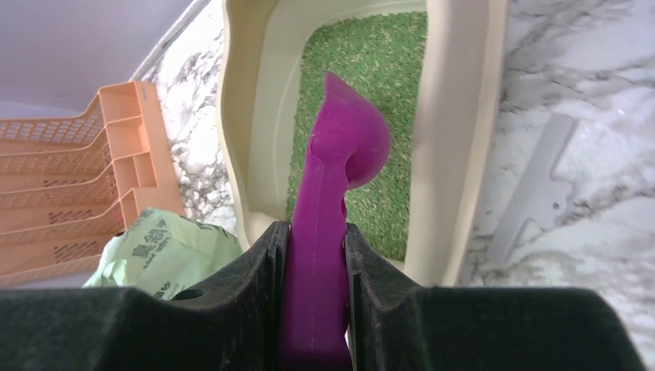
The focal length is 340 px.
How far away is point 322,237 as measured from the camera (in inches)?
4.95

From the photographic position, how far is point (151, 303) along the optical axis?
3.9cm

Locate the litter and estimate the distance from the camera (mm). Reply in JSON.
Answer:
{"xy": [386, 69], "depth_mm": 381}

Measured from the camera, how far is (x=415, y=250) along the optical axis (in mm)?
265

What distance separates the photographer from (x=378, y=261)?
97 millimetres

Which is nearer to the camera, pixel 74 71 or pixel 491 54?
pixel 491 54

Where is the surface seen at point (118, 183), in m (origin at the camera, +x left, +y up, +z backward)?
(0.415, 0.008, -0.653)

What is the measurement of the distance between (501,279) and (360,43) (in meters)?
0.31

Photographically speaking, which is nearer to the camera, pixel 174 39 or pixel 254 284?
pixel 254 284

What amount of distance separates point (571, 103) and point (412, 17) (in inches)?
7.15

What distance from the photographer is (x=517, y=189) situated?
321 millimetres

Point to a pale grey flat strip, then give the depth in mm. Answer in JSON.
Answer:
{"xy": [533, 185], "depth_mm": 313}

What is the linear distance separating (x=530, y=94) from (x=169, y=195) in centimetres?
62.2

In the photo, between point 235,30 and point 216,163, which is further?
point 216,163

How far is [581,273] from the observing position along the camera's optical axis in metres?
0.29

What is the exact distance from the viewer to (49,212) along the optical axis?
76.3cm

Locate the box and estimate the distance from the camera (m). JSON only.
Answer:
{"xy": [456, 139], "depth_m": 0.245}

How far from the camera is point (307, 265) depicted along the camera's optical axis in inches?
4.51

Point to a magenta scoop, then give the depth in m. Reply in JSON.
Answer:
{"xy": [340, 154], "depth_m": 0.174}

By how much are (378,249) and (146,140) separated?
0.53 metres

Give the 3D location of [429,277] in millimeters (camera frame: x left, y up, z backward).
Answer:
(-81, -73, -272)
